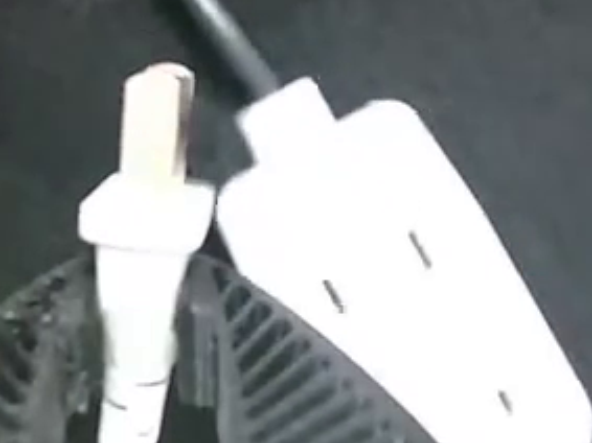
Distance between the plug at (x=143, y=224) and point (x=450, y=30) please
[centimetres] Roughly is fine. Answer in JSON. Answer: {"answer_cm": 5}
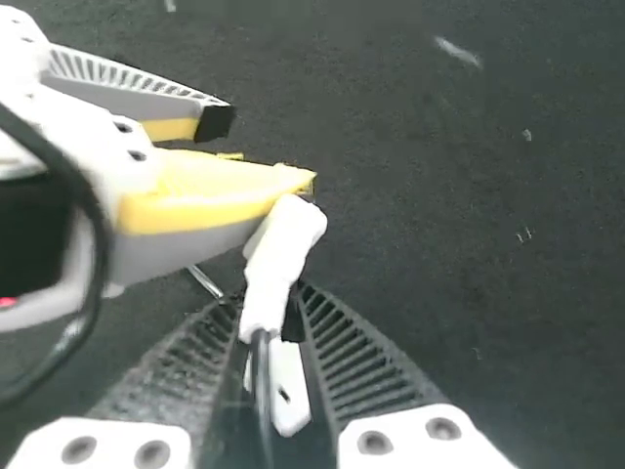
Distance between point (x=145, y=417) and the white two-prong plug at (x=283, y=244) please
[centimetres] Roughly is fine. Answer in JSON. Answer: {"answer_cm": 5}
